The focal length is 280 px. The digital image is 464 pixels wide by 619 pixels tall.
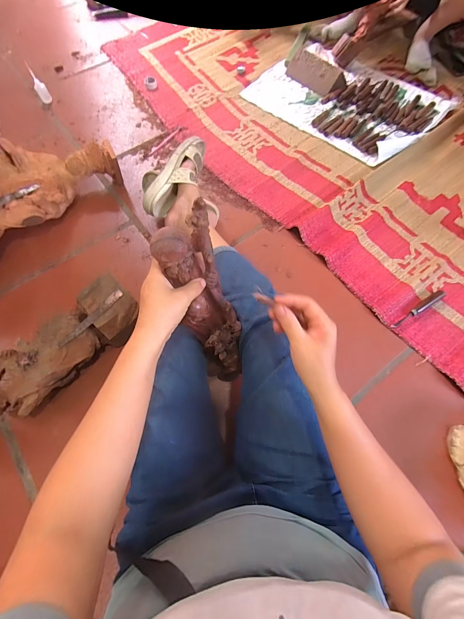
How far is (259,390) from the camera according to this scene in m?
0.446

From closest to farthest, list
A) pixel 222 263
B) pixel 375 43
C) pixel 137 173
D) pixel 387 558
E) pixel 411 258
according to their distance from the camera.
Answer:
pixel 387 558 → pixel 222 263 → pixel 411 258 → pixel 137 173 → pixel 375 43

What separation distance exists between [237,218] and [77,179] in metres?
0.485

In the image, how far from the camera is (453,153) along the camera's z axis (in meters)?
0.920

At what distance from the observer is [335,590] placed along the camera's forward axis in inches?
8.97

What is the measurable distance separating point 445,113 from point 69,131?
1.322m

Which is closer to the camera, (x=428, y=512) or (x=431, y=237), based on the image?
(x=428, y=512)

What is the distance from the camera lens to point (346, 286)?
2.449ft

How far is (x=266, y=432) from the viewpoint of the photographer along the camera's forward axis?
1.425 feet

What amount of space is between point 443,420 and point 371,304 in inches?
11.85

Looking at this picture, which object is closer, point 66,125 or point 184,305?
point 184,305

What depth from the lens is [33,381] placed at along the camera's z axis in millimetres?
567

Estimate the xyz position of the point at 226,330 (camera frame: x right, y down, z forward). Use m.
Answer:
(-0.009, 0.035, 0.454)

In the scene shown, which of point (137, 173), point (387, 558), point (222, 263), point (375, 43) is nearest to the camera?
point (387, 558)

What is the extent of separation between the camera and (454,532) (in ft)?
1.801

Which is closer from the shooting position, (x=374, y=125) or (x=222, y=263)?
(x=222, y=263)

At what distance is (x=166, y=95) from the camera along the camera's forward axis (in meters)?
1.029

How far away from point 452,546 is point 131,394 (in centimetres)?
37.1

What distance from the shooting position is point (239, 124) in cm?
98.1

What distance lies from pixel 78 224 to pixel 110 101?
55.3cm

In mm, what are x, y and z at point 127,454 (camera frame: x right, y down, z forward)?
(-113, 157, 299)

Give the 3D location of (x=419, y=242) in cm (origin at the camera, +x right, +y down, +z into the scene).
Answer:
(54.6, -19.6, 80.3)

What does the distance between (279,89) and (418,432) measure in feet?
3.948
